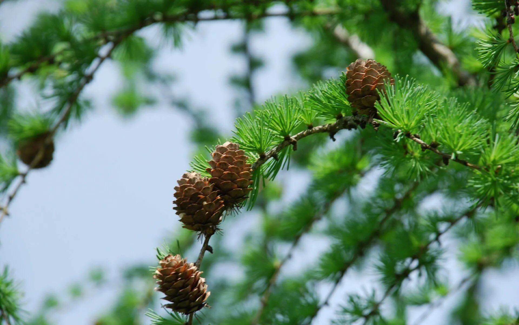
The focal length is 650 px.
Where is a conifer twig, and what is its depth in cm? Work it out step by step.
Position in the image: (364, 247)
Edges: (307, 323), (415, 182)
Span in pixels = √((415 - 307)² + (323 - 182)²) = 178 px
Real span ≈ 11.0 cm
Distance from the camera = focal length · real span / span in pixels = 650 · 11.0 / 178 = 40.2 cm
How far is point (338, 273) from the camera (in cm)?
41.1
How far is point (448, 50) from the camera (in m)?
0.433
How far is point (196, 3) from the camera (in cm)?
42.7
